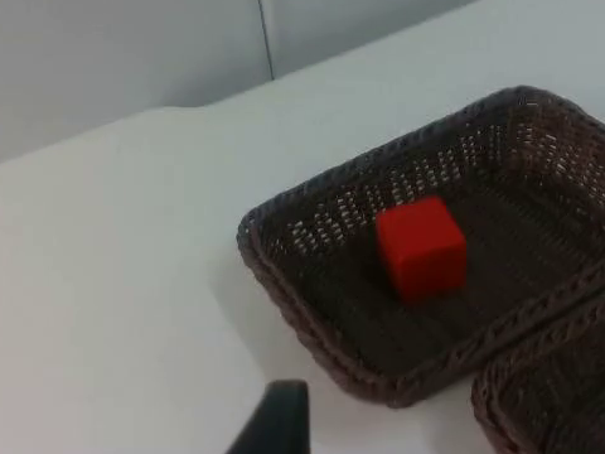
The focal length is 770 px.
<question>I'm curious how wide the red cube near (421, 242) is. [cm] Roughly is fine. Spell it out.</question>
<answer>Six centimetres.</answer>
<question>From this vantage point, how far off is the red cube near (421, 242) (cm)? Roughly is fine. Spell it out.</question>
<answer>Fifty-three centimetres.</answer>
